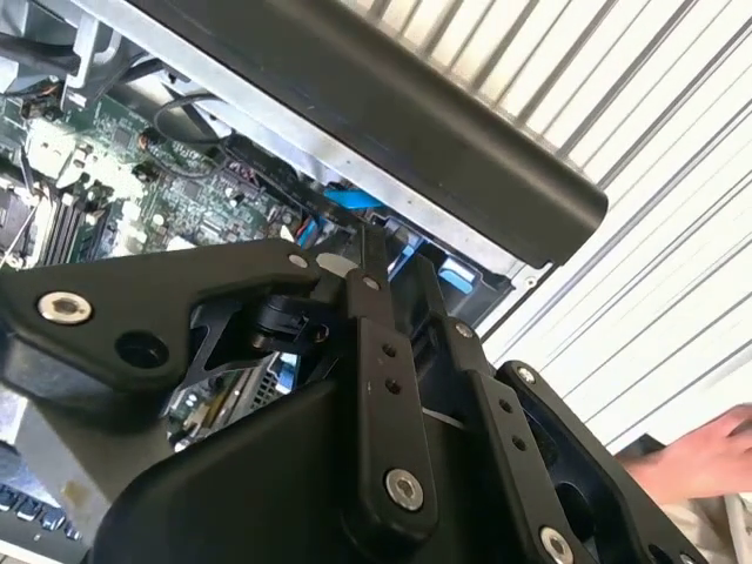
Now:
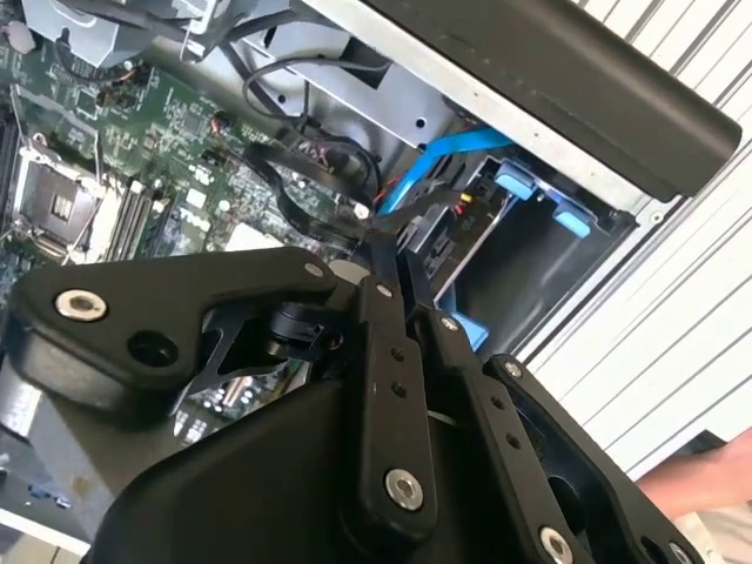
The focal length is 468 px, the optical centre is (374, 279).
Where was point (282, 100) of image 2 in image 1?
[213, 118]
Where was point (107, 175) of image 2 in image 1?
[40, 184]
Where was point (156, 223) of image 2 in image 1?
[91, 234]
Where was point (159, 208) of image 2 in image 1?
[91, 221]
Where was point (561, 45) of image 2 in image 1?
[428, 119]
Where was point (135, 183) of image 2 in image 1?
[66, 196]
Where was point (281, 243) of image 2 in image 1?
hidden
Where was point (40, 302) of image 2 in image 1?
on the gripper
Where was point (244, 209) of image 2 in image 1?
[180, 223]
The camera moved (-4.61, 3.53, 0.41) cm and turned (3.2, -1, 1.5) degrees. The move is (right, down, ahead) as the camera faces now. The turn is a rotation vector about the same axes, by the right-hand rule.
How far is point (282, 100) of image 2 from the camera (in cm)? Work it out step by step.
Match in image 1: (213, 118)
Lens distortion: small
Corrected for the turn = (213, 118) rotated by (-3.2, 1, -1.5) degrees = (221, 152)
Disparity in x = 221 - 282 = -61 px
Pixels from centre = 221 - 374 = -153 px
Depth = (focal length * move right - pixels from centre * move ahead) / disparity = (468 * (-4.61) - (-153) * 0.41) / (-61) = (-2157.48 - (-62.73)) / (-61) = -2094.75 / (-61) = 34.3 cm
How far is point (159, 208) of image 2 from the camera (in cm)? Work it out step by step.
Match in image 1: (91, 221)
Lens distortion: small
Corrected for the turn = (91, 221) rotated by (-3.2, 1, -1.5) degrees = (102, 255)
Disparity in x = 102 - 159 = -57 px
Pixels from centre = 102 - 374 = -272 px
Depth = (focal length * move right - pixels from centre * move ahead) / disparity = (468 * (-4.61) - (-272) * 0.41) / (-57) = (-2157.48 - (-111.52)) / (-57) = -2045.96 / (-57) = 35.9 cm
